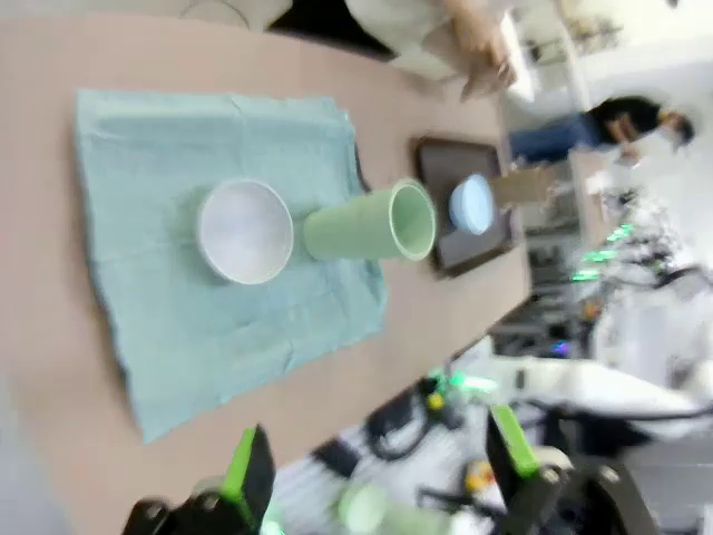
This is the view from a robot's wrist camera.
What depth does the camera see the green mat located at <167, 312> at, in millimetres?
About 407 mm from the camera.
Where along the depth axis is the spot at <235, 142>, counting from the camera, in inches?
Looks like 18.9 in.
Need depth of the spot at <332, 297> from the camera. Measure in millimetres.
About 602 mm from the camera.
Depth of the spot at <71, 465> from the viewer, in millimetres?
About 314 mm from the camera.
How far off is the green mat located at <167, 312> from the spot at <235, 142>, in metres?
They're about 0.228 m apart.
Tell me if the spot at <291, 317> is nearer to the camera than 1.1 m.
yep
